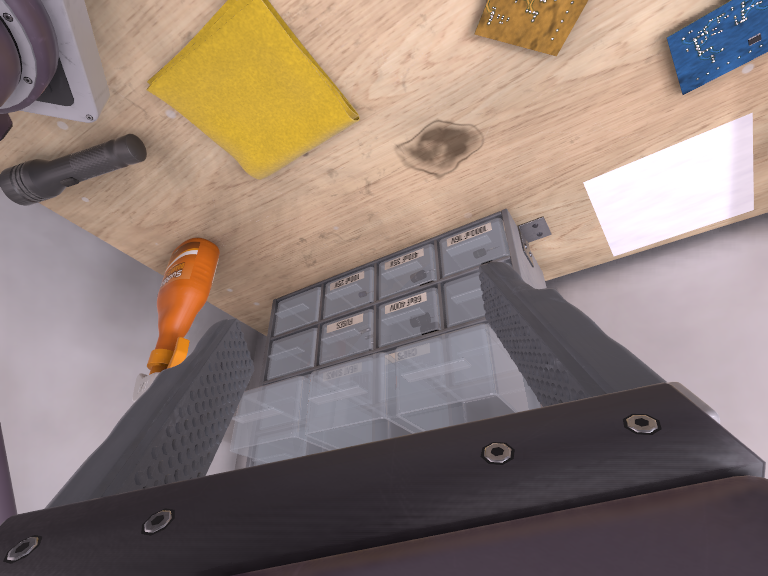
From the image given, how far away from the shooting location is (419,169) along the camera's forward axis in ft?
1.75

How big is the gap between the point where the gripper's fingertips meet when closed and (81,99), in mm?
316

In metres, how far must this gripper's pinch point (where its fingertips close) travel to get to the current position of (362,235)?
0.45

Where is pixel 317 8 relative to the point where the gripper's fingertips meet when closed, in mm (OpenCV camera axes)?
(-48, -251, 207)

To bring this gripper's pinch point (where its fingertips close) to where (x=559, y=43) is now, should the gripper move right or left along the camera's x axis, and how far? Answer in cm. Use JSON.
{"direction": "right", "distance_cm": 16.3}

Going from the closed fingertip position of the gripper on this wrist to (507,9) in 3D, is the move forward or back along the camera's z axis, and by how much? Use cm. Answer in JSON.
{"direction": "forward", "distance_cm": 19.7}

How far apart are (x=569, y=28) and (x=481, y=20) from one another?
0.08 metres

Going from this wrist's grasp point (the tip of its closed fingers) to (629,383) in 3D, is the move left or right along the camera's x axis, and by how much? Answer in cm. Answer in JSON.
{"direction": "right", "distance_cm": 5.7}

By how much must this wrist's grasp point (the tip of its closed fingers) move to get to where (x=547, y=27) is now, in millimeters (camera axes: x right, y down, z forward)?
(148, -236, 209)

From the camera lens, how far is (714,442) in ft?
0.20

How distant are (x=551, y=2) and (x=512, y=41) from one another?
1.58 inches

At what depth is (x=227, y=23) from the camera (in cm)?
39.5

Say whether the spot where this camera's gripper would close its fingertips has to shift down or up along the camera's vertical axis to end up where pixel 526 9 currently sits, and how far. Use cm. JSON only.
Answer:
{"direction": "up", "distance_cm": 24.4}

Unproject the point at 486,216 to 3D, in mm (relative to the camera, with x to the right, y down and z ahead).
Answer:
(133, -93, 597)

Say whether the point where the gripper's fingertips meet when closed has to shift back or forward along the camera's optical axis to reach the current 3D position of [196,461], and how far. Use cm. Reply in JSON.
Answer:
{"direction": "back", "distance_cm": 5.9}

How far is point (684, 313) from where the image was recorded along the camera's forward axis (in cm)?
60.0

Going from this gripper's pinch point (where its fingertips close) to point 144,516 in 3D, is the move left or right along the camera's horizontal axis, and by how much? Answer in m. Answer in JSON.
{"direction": "left", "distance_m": 0.028}

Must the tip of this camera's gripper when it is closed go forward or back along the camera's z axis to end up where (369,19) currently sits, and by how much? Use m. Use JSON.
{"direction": "forward", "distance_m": 0.214}

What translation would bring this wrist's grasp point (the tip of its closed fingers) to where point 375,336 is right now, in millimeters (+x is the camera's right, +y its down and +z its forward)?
(-3, 51, 414)

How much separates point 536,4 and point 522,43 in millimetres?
32
